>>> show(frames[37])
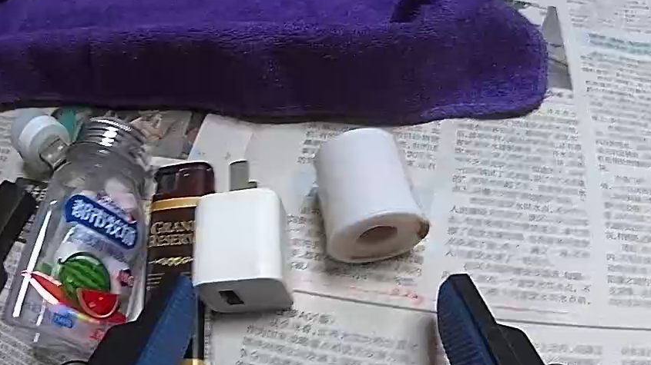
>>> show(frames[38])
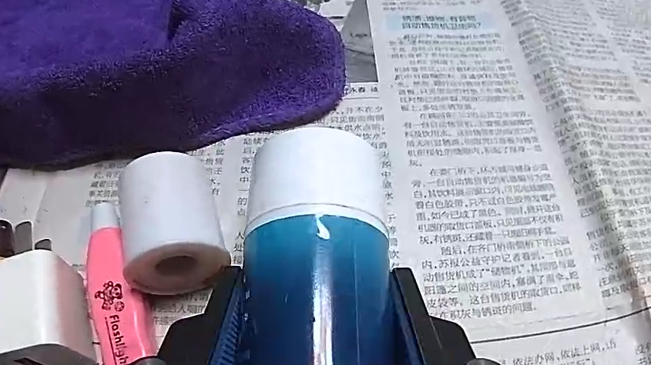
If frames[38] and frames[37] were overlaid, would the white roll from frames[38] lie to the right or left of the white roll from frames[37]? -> left
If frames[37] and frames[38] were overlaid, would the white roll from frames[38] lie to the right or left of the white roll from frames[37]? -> left
